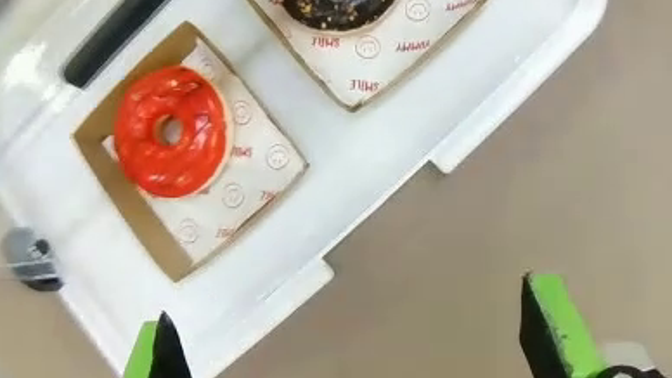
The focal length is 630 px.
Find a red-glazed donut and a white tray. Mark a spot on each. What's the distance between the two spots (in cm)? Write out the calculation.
Red-glazed donut: pixel (170, 169), depth ≈ 43.1 cm
White tray: pixel (546, 7), depth ≈ 40.0 cm
Difference across the image ≈ 28.1 cm
Depth difference = 43.1 - 40.0 = 3.1 cm
Distance = sqrt(difference across the image^2 + depth difference^2) = sqrt(28.1^2 + 3.1^2) = 28.3 cm
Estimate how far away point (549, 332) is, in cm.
10.9
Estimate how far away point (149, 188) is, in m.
0.43
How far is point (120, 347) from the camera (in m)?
0.45
